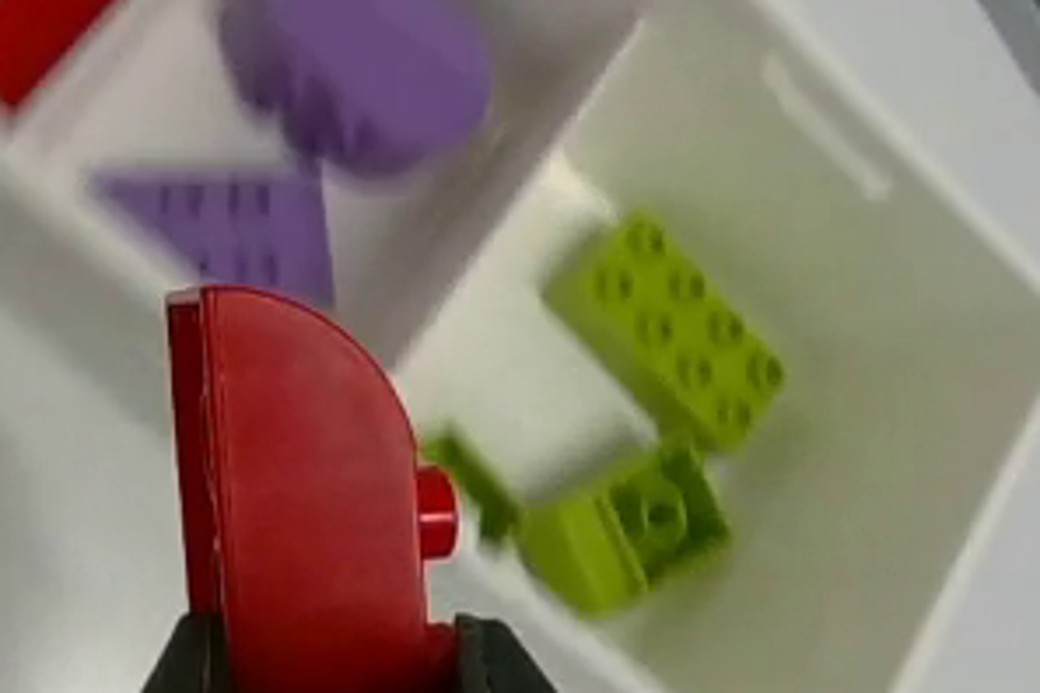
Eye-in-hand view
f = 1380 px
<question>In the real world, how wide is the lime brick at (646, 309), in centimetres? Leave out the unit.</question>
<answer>3.6</answer>
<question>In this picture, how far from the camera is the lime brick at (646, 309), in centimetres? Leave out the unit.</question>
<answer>36.0</answer>
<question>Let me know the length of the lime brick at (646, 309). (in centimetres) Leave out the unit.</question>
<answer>6.6</answer>
